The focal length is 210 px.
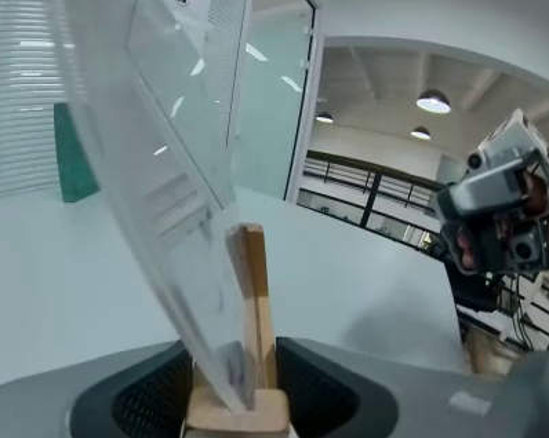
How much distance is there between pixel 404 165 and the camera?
4.823 meters

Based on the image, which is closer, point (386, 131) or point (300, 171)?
point (300, 171)

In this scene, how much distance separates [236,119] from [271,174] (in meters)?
0.880

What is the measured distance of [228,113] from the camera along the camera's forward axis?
112.8 centimetres

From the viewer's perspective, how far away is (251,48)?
5.065ft

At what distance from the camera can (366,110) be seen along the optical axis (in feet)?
16.226

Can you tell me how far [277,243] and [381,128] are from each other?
19.275 feet

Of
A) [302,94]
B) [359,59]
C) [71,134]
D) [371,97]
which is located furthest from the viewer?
[371,97]

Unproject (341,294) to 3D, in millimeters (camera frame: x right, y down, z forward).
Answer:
(102, 110, 296)

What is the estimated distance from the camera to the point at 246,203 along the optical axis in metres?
0.648

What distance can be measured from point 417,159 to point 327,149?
7.745 feet

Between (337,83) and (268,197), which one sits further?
(337,83)

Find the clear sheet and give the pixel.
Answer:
(145, 121)

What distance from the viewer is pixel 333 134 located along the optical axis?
5.837 metres

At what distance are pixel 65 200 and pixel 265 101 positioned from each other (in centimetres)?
178.0

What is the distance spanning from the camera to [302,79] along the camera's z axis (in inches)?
70.67

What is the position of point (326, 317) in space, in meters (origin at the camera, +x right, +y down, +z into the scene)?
(0.068, 0.122, 0.245)

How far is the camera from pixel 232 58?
1014mm
